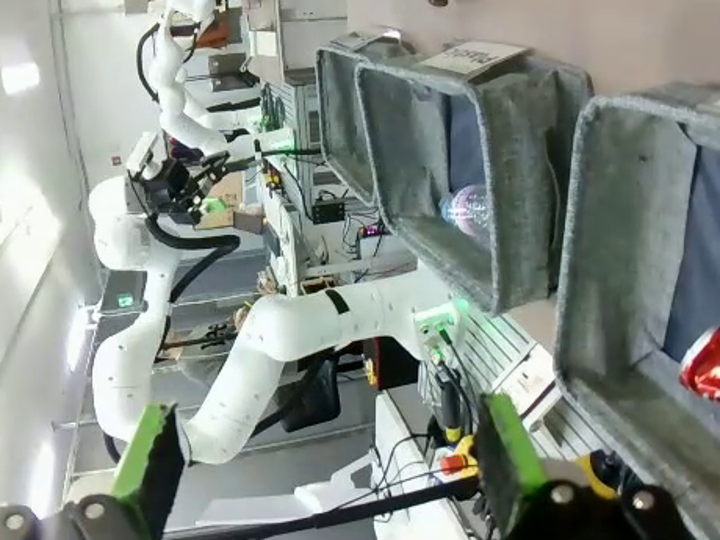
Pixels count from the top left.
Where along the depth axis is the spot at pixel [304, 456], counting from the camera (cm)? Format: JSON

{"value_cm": 324.0}

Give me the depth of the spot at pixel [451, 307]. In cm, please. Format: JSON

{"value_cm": 104.0}

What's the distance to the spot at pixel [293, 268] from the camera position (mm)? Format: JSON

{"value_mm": 2548}

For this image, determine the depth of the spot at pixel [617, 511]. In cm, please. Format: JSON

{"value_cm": 9.4}

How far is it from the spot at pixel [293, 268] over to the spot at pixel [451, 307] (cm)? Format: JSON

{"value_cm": 158.1}

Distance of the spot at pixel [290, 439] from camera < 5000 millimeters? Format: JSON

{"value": true}

